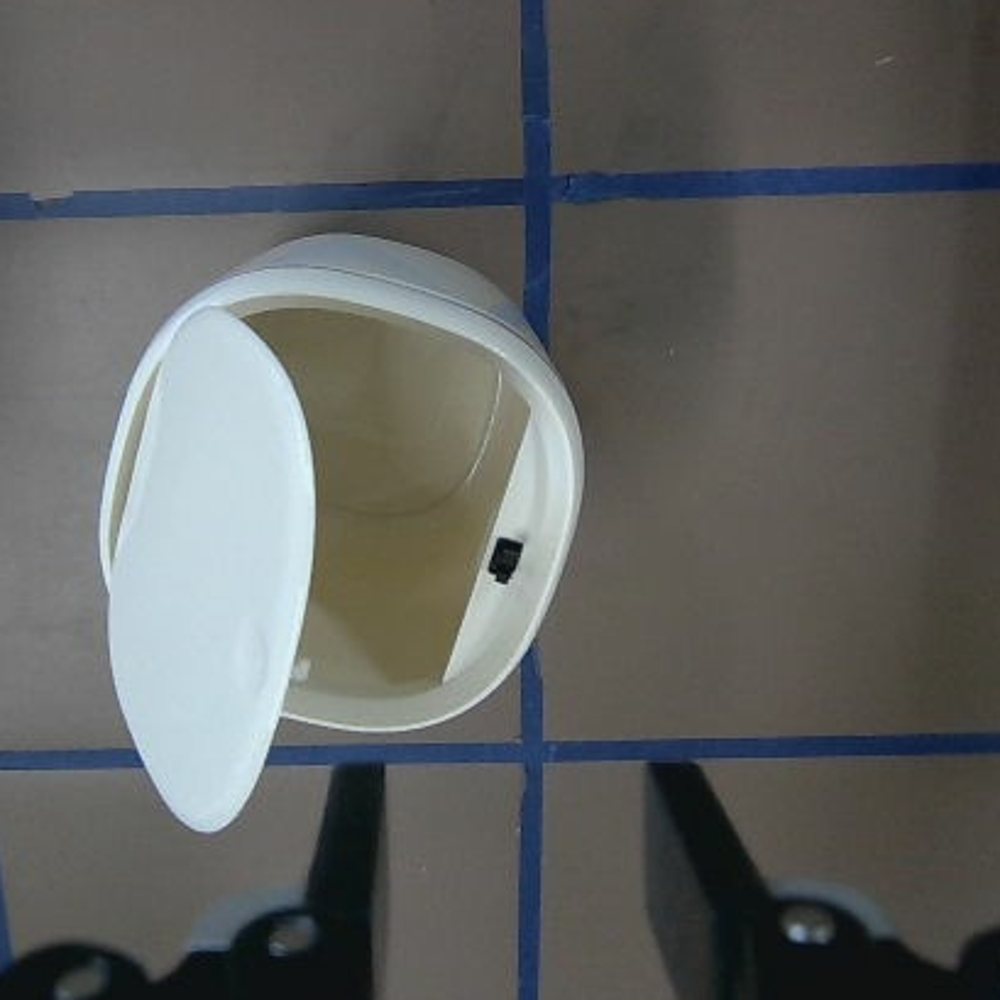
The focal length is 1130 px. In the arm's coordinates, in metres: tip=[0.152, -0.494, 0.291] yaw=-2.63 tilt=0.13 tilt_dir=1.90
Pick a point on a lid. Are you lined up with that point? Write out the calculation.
Lid: pixel (211, 573)
Where the gripper would land: (480, 406)
Gap right in the picture ≈ -0.065 m
Gap up in the picture ≈ 0.002 m
Picture right, in the arm's axes = (cos(yaw), sin(yaw)) = (cos(-2.63), sin(-2.63)) = (-0.872, -0.490)
Picture up, in the arm's axes = (-sin(yaw), cos(yaw)) = (0.490, -0.872)
Move = gap right × picture right + gap up × picture up = -0.065 × (-0.872, -0.490) + 0.002 × (0.490, -0.872) = (0.058, 0.030) m
Goal = tip + move = (0.152, -0.494) + (0.058, 0.030) = (0.210, -0.464) m
Length of the move = √(0.058² + 0.030²) = 0.065 m
Lined up (within 0.02 m)? 0.065 ≥ 0.02, so no
